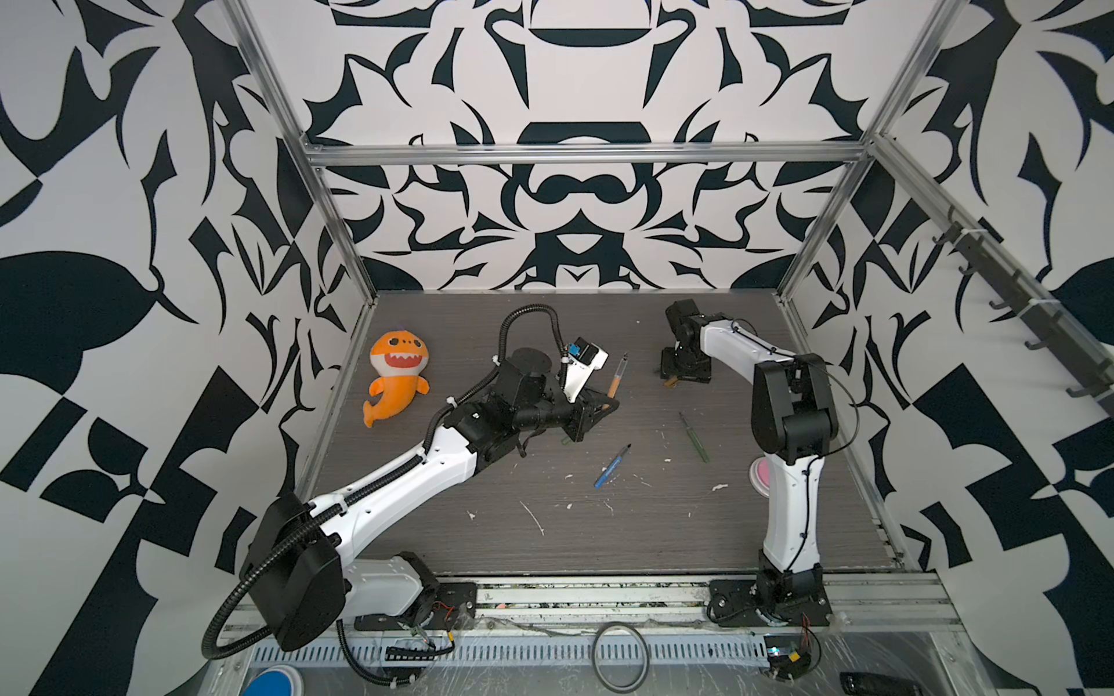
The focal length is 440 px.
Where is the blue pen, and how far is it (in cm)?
(612, 466), 91.2 cm
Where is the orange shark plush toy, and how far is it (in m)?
(399, 358), 0.988 m
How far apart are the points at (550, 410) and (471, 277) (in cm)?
71.9
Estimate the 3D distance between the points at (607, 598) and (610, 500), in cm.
17.2
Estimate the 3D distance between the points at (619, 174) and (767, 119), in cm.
32.4
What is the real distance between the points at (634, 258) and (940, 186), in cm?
64.4
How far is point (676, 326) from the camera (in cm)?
89.4
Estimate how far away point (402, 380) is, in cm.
98.4
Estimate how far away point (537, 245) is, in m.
1.18
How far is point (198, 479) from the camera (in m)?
0.69
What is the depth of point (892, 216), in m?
0.91
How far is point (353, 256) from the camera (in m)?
1.18
